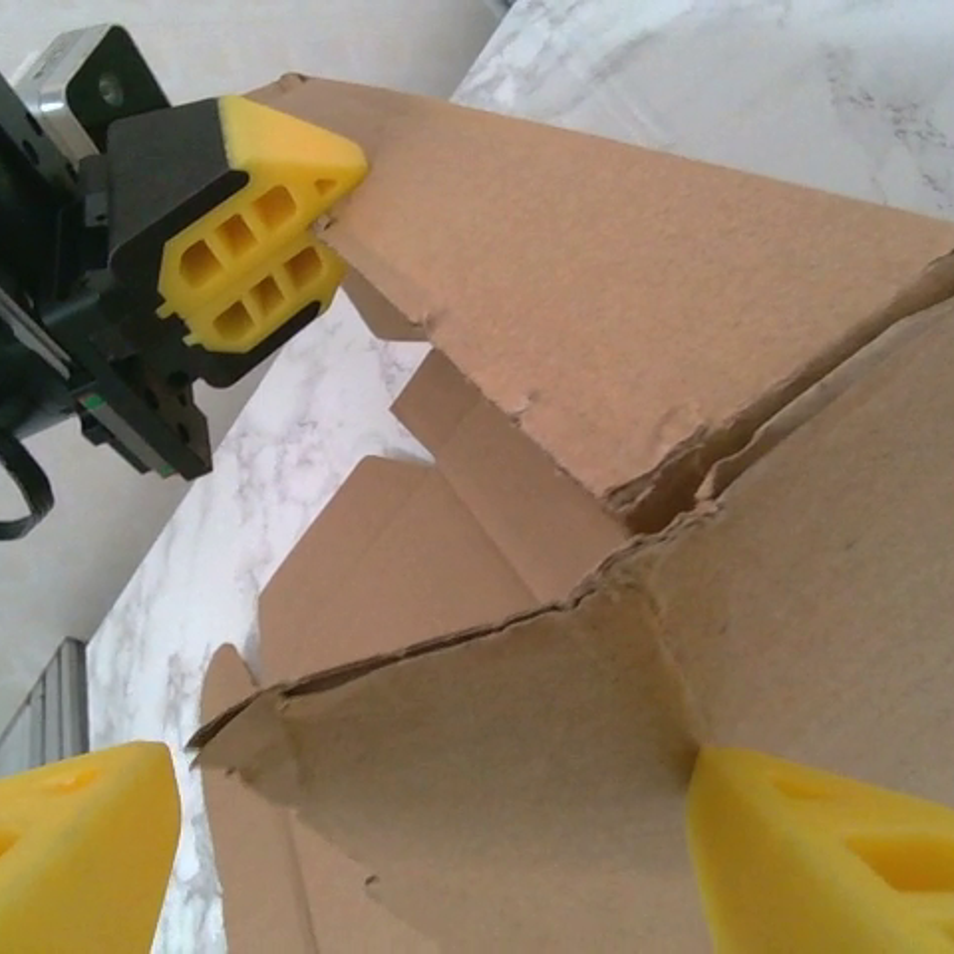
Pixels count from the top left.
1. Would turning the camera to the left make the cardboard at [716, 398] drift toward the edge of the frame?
yes
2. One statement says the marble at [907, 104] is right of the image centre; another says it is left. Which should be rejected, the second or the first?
the second
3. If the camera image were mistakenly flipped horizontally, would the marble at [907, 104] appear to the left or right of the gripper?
left
